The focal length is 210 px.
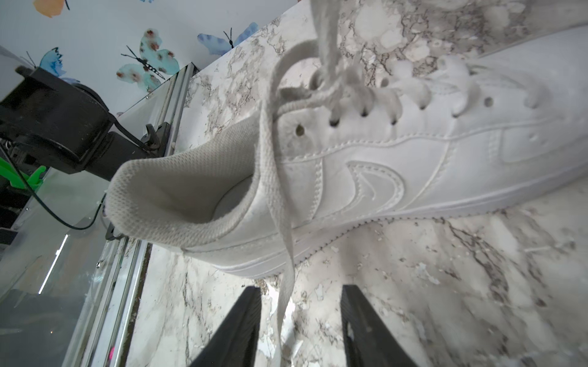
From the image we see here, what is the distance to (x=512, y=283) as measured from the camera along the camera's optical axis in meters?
0.109

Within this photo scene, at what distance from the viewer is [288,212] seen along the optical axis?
9.5 cm

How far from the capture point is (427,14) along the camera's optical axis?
229mm

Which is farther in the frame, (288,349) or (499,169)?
(288,349)

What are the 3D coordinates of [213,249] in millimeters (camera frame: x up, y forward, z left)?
(-32, 105, 42)

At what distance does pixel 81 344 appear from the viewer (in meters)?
0.226

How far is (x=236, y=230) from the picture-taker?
0.322 feet

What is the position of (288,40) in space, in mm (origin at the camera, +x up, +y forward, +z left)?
(221, 343, 12)

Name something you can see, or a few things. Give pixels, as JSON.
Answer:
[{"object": "slack lace", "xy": [288, 265]}]

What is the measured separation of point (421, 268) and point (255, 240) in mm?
105

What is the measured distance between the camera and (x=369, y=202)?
10.2cm

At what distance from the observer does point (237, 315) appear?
2.89 inches

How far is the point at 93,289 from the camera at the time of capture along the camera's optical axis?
0.854ft

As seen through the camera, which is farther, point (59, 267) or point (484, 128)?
point (59, 267)

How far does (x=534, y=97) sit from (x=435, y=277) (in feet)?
0.316

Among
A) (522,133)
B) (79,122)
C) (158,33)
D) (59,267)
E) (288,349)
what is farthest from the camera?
(158,33)

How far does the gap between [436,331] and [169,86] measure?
1.993ft
